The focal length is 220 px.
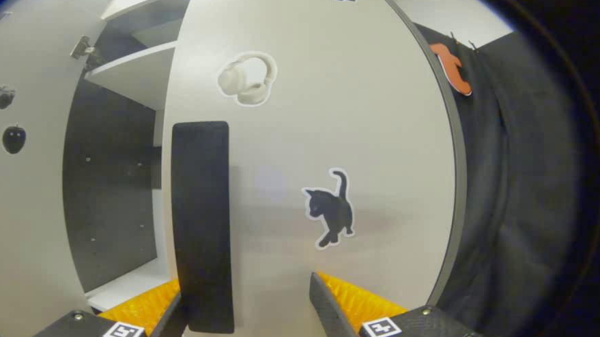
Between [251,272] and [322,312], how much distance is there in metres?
0.061

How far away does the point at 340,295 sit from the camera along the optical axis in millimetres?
109

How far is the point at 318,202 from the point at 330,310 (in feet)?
0.269

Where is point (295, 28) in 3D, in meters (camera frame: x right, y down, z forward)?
(0.006, -0.151, 0.167)

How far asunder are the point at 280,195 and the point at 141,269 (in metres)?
0.428

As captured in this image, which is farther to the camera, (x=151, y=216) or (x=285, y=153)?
(x=151, y=216)

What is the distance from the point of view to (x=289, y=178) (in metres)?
0.150

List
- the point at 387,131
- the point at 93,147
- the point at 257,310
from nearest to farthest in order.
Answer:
the point at 257,310, the point at 387,131, the point at 93,147

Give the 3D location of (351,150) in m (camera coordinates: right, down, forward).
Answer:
(0.039, -0.015, 0.159)

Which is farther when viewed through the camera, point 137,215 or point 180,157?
point 137,215

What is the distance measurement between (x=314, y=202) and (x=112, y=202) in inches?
14.91

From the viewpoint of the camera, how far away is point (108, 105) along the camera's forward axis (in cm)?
27.2

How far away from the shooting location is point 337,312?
88 millimetres

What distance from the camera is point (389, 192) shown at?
0.161 meters

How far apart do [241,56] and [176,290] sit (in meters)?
0.203

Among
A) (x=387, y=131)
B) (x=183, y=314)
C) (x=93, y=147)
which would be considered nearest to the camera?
(x=183, y=314)

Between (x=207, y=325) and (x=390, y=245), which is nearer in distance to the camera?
(x=207, y=325)

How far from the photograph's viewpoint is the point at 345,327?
0.074m

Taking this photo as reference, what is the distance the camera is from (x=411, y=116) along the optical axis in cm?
17.2

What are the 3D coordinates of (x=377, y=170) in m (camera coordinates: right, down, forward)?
(0.061, 0.000, 0.161)

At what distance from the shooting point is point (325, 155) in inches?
6.13

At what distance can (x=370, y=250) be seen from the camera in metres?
0.154

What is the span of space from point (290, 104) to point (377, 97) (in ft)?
0.248
